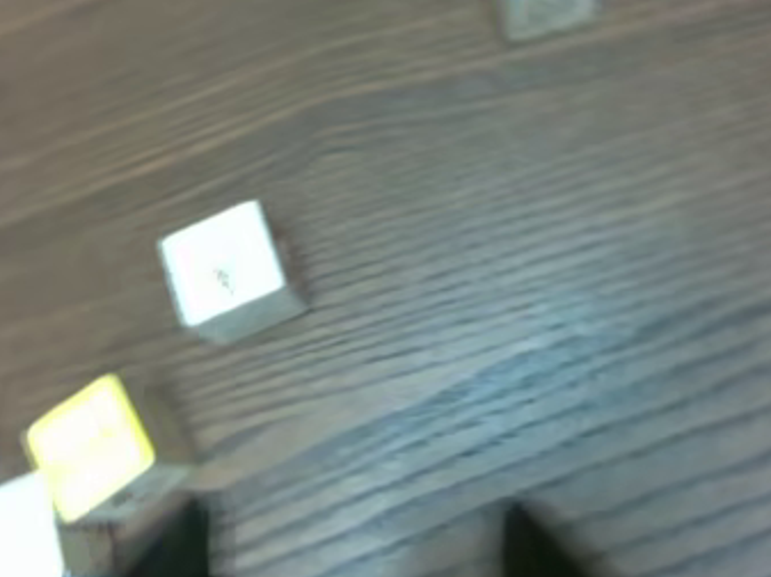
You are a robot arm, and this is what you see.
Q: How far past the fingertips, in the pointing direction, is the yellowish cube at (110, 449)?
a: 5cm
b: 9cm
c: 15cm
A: b
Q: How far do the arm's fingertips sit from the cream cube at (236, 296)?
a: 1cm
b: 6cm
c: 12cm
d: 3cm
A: c
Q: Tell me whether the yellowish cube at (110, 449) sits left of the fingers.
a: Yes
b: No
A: a
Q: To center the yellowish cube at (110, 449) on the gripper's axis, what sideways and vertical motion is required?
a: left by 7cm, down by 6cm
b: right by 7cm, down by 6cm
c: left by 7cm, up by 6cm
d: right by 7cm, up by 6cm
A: a
